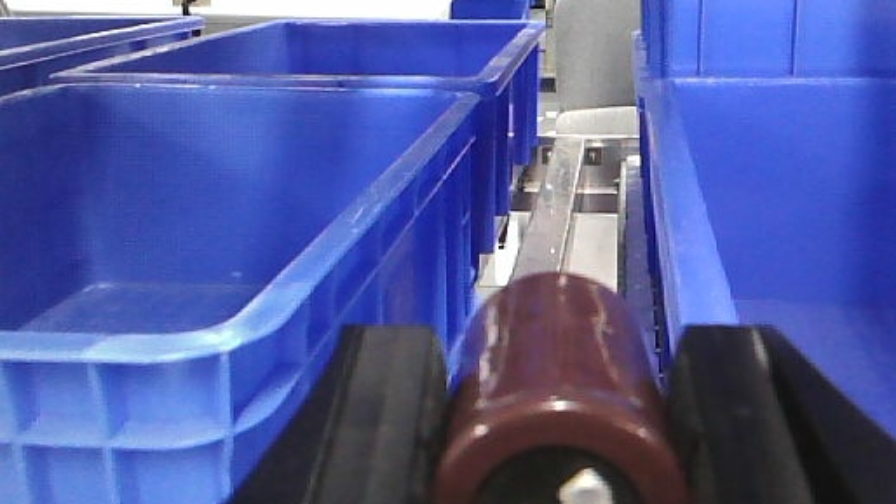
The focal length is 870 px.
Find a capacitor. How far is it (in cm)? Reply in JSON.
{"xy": [560, 433], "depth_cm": 9.8}
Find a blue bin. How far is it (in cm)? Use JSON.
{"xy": [140, 445], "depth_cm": 23.8}
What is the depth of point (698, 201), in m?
0.336
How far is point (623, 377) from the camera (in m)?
0.107
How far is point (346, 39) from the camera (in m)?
1.051
